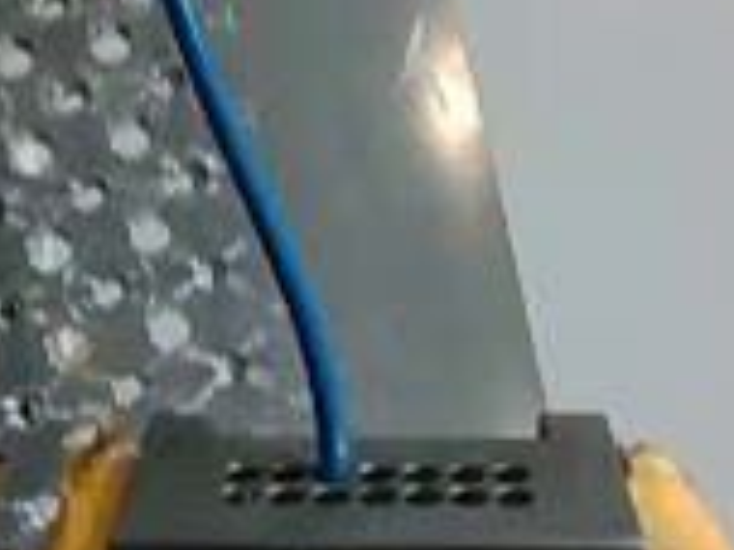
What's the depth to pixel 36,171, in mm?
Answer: Somewhere near 285 millimeters.
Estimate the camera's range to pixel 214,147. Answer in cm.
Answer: 29.1 centimeters or so.
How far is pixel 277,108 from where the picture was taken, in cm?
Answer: Around 29.5 centimeters.
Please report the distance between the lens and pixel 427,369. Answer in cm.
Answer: That's 29.2 centimeters.
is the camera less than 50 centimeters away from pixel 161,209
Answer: Yep
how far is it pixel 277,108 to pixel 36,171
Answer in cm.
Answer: 5.0 centimeters
